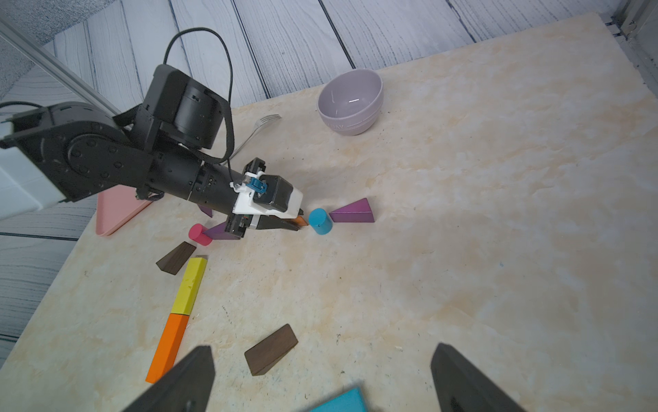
Should you shift left or right to be lined up with the brown wedge? left
How far does the TCP still need to travel forward to reach the level of the brown wedge? In centimetres, please. Just the number. 13.0
